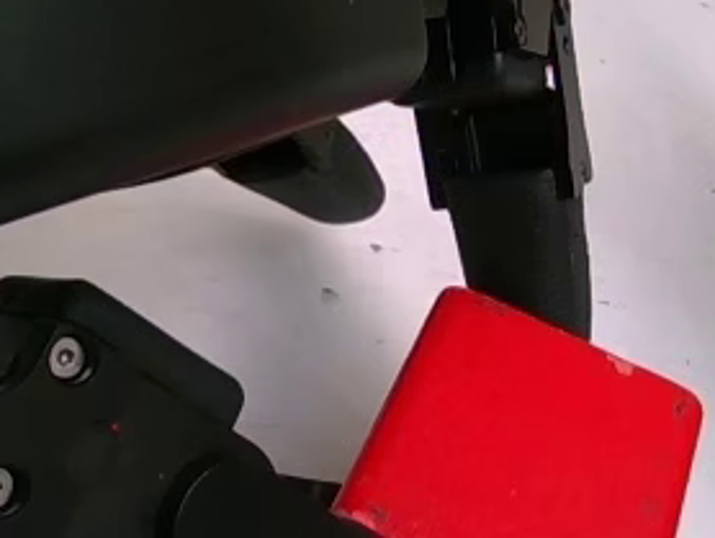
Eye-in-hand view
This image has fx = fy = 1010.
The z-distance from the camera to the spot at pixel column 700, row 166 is 32.7cm.
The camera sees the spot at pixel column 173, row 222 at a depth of 23.0cm.
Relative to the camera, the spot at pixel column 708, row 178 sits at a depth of 32.3cm.
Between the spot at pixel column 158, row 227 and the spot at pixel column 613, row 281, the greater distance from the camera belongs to the spot at pixel column 613, row 281.
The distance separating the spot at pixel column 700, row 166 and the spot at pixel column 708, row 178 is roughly 0.6cm.
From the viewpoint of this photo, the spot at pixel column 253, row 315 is 21.5cm away.
